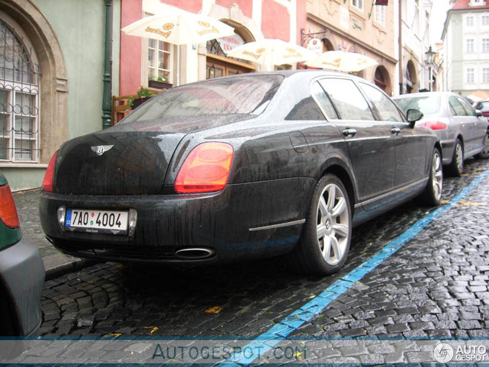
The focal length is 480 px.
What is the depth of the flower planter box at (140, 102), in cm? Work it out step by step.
Endpoints: (132, 109), (151, 96)
Real size ≈ 40.4 cm
Apparent size = √((151 − 132)² + (109 − 96)²) = 23 px
Depth = focal length × real size / apparent size = 480 × 40.4 / 23 = 843.1 cm
